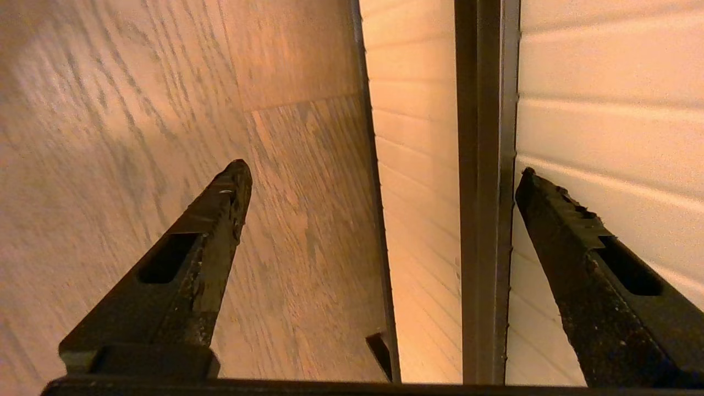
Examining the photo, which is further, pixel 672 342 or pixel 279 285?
pixel 279 285

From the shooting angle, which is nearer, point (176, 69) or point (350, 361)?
point (176, 69)

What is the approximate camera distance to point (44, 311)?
0.339 meters

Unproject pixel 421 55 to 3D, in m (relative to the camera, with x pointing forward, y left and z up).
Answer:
(0.191, -0.037, 0.077)

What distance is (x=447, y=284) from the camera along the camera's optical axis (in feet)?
0.747

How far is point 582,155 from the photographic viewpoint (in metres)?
0.111

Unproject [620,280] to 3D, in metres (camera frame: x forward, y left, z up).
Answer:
(0.084, -0.064, -0.020)

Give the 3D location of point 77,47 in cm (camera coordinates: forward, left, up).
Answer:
(28.6, 22.5, 12.2)

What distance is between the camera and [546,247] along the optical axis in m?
0.105

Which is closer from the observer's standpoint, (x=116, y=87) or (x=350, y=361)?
(x=116, y=87)

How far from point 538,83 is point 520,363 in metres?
0.123

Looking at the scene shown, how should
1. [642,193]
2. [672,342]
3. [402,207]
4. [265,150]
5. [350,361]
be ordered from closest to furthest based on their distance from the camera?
1. [672,342]
2. [642,193]
3. [402,207]
4. [265,150]
5. [350,361]

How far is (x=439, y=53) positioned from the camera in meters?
0.174

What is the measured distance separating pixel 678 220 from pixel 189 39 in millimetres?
350

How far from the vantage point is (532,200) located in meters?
0.119

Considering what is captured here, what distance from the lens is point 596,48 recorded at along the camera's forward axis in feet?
0.323

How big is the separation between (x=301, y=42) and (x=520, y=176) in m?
0.278

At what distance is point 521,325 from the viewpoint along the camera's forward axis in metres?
0.155

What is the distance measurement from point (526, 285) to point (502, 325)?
1.09 inches

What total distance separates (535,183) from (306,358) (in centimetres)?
43.4

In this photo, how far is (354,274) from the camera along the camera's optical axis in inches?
17.91

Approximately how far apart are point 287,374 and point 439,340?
0.288m

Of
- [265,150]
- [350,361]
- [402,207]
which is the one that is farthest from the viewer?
[350,361]
